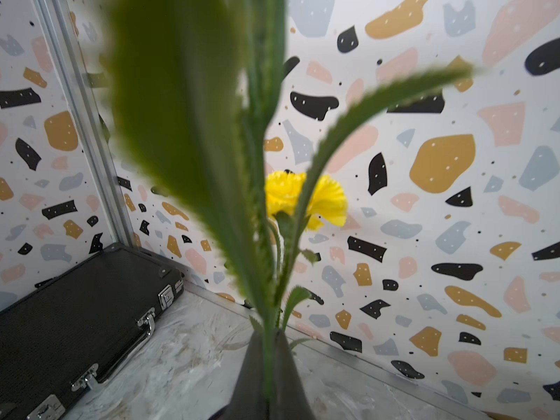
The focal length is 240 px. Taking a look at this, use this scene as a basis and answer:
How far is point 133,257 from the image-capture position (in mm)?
499

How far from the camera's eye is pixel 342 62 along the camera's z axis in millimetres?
266

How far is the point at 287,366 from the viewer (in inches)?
2.90

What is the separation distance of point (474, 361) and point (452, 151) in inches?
11.65

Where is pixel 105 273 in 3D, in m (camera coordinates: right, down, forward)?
(-0.351, 0.118, 0.458)

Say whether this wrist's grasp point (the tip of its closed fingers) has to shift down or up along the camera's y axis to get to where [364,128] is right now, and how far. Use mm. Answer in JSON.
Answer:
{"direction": "up", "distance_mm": 140}

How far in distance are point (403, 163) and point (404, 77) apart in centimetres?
8.6

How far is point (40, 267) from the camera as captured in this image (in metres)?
0.42

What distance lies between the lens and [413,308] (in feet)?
1.18

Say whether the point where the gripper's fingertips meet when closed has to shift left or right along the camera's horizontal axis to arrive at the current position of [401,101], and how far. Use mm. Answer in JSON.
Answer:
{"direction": "right", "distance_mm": 133}

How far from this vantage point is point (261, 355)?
0.08 m

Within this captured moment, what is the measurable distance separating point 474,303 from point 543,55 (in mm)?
264

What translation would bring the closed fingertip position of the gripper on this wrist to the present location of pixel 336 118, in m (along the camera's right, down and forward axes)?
(0.071, -0.152, 0.189)

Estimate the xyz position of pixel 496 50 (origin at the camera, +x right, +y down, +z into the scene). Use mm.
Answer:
(194, -134, 221)

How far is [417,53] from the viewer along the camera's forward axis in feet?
0.79

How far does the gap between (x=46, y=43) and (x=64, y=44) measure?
0.03 m

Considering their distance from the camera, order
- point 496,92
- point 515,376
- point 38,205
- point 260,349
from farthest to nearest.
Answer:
point 38,205 → point 515,376 → point 496,92 → point 260,349

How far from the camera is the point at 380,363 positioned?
1.391 ft

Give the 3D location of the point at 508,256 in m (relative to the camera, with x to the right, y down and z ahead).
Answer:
(0.263, 0.050, 0.285)

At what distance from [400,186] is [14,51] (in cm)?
58.4

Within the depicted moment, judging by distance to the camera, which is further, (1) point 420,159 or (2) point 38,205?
(2) point 38,205

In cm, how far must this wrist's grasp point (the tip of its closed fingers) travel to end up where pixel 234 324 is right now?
39.7

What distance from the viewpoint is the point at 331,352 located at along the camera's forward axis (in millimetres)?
429

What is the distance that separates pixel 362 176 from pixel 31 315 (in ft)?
1.83

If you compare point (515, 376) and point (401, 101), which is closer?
point (401, 101)

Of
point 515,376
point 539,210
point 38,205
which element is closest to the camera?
point 539,210
